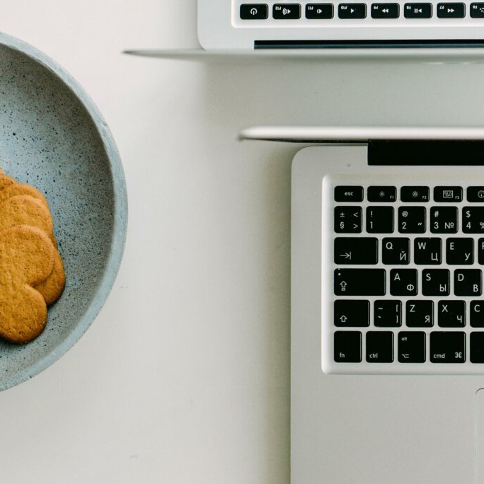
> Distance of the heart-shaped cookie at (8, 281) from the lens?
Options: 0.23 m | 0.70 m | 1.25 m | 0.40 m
0.70 m
